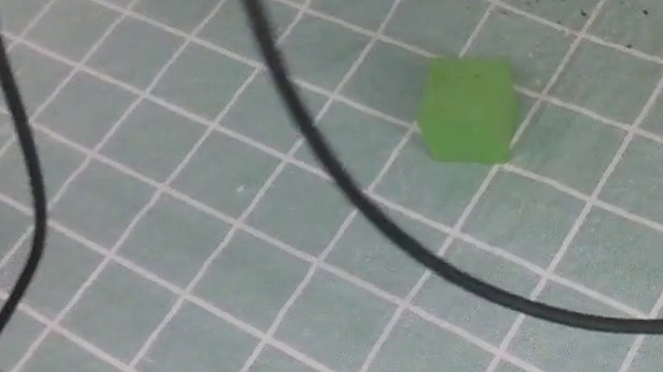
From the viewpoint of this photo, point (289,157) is fifty-four centimetres away.
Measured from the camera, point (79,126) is sixty centimetres away.
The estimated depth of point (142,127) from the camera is fifty-eight centimetres.
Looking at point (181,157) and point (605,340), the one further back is point (181,157).
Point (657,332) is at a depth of forty-three centimetres.
